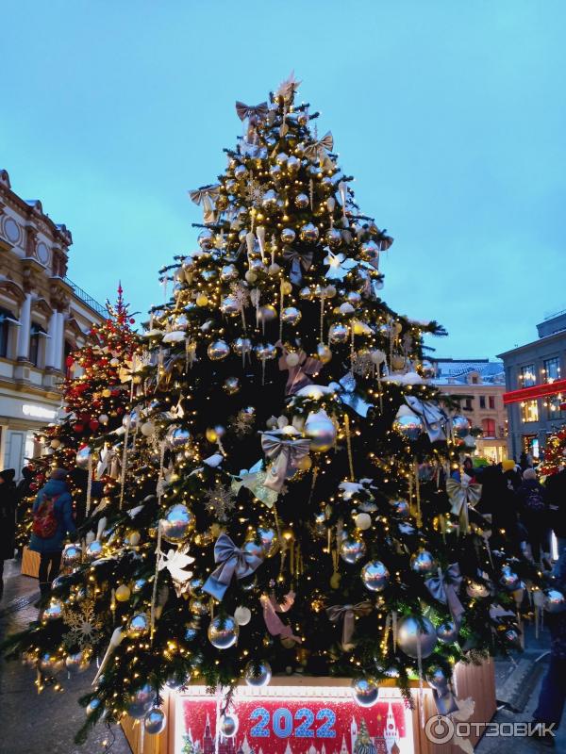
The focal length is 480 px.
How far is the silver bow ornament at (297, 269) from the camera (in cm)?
420.3
